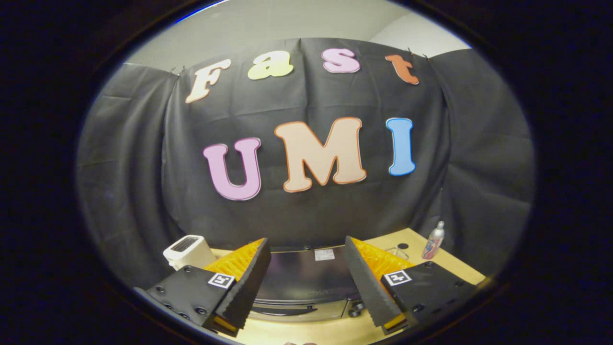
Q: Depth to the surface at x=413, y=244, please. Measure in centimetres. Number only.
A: 55.9
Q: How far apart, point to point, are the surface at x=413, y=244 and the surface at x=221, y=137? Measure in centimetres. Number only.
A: 104.7
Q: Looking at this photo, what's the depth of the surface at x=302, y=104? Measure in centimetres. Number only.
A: 59.3
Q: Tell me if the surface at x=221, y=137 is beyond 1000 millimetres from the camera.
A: No
